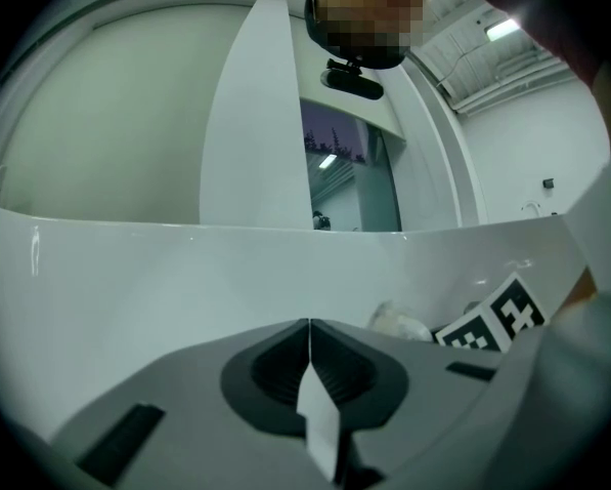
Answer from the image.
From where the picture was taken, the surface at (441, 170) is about 66 centimeters away.
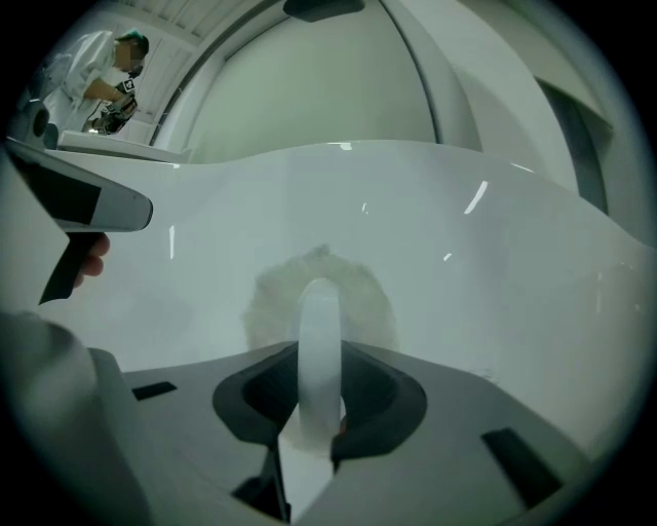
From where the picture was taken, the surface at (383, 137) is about 32 centimeters away.
